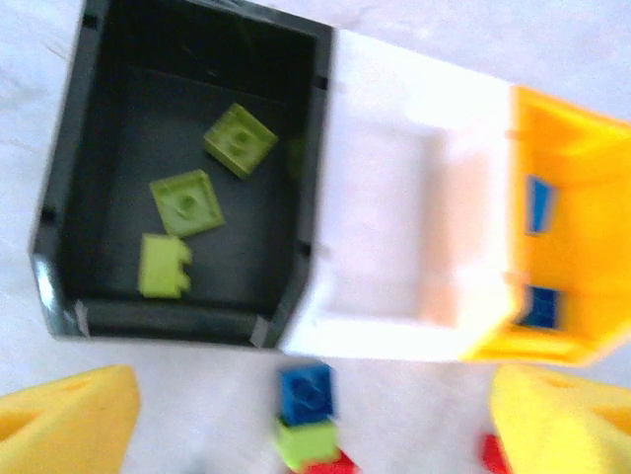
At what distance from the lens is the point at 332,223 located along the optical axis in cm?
19.7

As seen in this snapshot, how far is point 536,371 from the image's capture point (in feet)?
0.268

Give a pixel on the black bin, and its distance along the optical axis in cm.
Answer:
(129, 118), 24.2 cm

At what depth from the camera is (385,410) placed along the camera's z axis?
27.9 cm

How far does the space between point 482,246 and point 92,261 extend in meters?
0.229

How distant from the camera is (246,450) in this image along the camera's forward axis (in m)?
0.247

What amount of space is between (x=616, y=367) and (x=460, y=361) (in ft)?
0.566

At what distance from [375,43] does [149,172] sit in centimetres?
15.7

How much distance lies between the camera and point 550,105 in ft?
0.828

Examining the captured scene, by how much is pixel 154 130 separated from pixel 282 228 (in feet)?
0.352

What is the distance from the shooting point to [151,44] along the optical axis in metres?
0.224

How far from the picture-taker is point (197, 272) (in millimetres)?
246

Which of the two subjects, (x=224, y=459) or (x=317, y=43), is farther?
(x=224, y=459)

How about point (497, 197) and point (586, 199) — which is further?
point (586, 199)

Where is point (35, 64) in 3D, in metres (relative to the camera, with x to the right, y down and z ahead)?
(-0.167, -0.106, 0.234)

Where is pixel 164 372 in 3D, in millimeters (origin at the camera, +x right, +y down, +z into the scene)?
(-90, 83, 237)

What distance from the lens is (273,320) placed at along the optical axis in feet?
0.686

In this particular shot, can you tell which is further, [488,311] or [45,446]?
[488,311]
